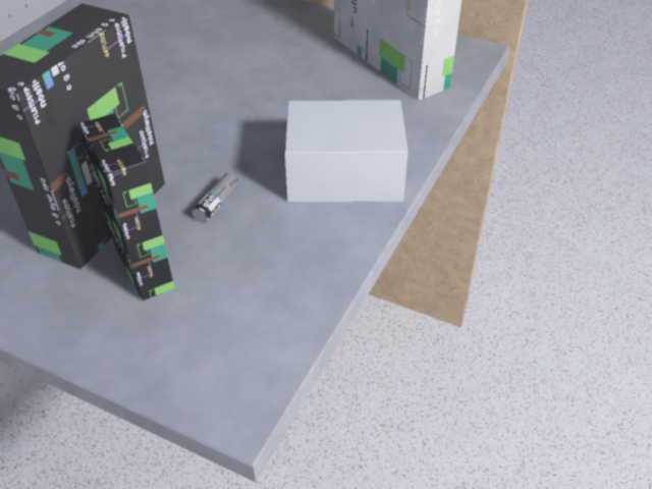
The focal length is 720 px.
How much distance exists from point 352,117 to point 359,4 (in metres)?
0.271

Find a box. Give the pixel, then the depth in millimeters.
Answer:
(48, 132), 662 millimeters

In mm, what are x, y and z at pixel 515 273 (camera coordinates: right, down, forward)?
(449, 69, 1691)

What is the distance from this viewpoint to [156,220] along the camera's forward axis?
2.225 ft

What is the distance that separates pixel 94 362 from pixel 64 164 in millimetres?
193

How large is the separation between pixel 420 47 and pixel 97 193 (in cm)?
46.0

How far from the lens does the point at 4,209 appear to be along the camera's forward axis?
839mm

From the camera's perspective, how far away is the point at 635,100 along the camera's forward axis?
7.240ft

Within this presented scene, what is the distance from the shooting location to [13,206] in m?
0.843

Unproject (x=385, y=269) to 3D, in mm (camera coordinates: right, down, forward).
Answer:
(130, 55, 1564)

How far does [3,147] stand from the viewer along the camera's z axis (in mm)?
678

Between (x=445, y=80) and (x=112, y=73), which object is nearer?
(x=112, y=73)

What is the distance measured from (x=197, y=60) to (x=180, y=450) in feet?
2.413

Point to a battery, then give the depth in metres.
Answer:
(215, 198), 0.822 metres

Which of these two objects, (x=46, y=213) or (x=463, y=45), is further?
(x=463, y=45)

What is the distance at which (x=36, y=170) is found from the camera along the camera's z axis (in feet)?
2.228

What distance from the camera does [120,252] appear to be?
2.476ft

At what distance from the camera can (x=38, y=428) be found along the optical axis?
1.403 metres
